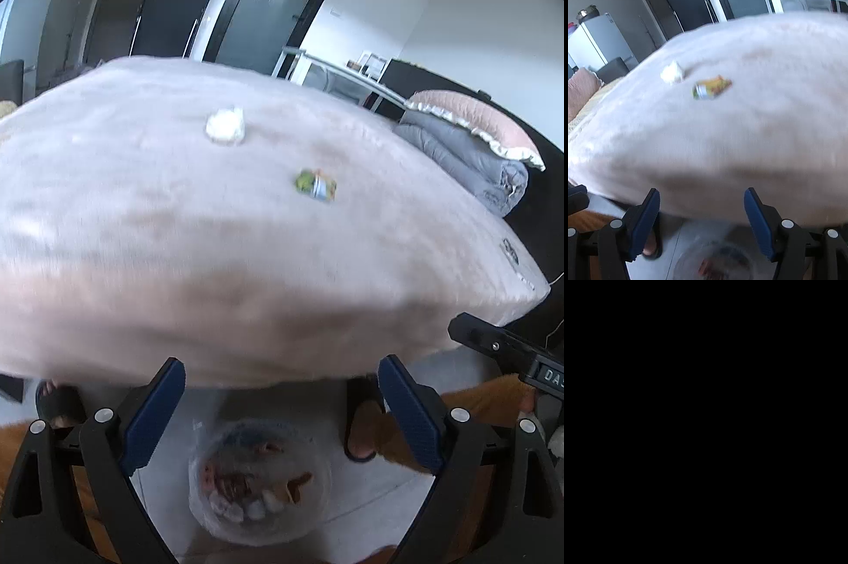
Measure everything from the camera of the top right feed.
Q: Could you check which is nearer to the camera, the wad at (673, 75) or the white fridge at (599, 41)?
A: the wad
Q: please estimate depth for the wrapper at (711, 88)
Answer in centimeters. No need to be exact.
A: 28 centimeters
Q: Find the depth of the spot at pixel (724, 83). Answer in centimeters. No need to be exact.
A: 29 centimeters
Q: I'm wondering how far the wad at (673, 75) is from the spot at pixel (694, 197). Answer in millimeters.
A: 289 millimeters
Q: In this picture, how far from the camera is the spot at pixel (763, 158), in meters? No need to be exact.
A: 0.17 meters
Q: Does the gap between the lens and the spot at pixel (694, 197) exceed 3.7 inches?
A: yes
